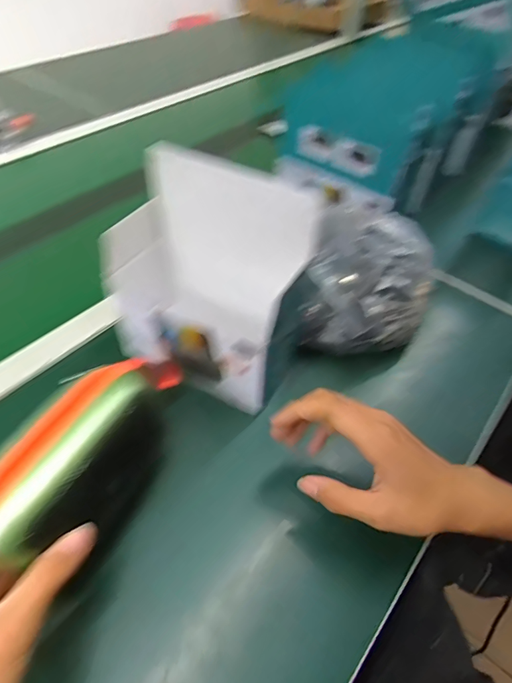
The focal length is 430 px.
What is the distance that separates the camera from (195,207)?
1.350ft

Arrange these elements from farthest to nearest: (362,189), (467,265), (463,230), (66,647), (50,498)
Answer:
1. (467,265)
2. (463,230)
3. (362,189)
4. (66,647)
5. (50,498)

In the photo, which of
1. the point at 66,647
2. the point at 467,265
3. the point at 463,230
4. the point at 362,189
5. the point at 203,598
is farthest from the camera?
the point at 467,265

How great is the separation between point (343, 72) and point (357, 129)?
160mm

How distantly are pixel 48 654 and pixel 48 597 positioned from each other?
165 mm

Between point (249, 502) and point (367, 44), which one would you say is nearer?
point (249, 502)

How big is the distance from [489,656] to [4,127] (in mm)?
1502

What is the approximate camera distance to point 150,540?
0.43 metres

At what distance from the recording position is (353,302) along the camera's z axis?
1.469ft

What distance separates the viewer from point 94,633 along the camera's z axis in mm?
387

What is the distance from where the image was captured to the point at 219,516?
1.458 feet

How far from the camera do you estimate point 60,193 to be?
2.293 ft

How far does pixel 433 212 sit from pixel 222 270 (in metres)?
0.54

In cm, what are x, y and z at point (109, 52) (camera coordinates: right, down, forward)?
(-61.9, -121.7, 181.6)

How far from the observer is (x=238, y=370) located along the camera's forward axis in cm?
39.2

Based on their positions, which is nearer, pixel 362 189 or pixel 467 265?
pixel 362 189

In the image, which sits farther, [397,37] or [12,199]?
[397,37]

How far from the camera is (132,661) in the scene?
39.1 centimetres

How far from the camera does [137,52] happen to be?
1.78 m

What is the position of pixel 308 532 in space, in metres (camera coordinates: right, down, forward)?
(0.053, 0.196, 0.433)

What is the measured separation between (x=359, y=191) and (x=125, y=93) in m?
1.83

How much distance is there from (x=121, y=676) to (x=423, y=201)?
813mm

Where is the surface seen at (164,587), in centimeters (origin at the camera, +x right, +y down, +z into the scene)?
(-9.1, 24.6, 42.4)
